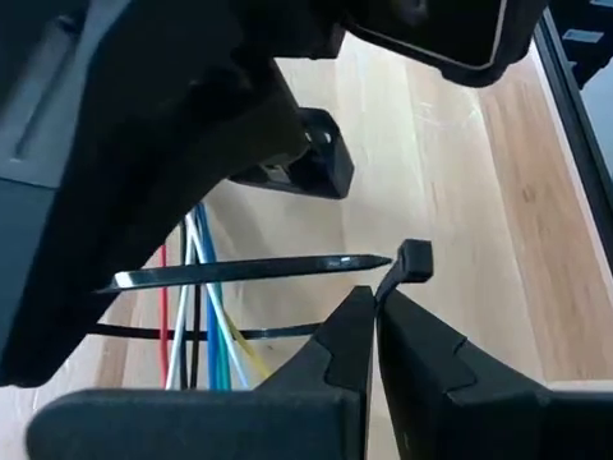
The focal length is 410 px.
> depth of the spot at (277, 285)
around 0.187 metres
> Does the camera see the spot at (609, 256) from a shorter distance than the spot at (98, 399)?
no
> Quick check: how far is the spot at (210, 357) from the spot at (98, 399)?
around 0.141 metres
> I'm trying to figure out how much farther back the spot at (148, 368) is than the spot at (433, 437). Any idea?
around 0.106 metres
